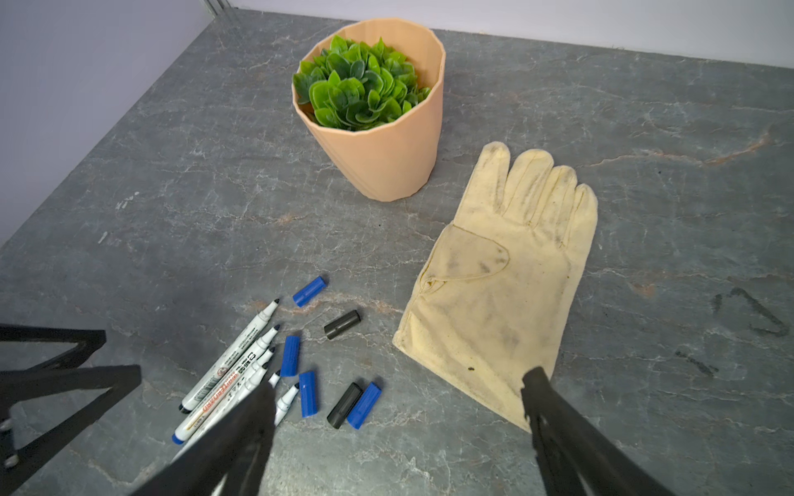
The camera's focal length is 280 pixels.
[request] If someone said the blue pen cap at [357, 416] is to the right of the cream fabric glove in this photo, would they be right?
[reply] No
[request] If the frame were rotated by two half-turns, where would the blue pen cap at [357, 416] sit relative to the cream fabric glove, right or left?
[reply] Left
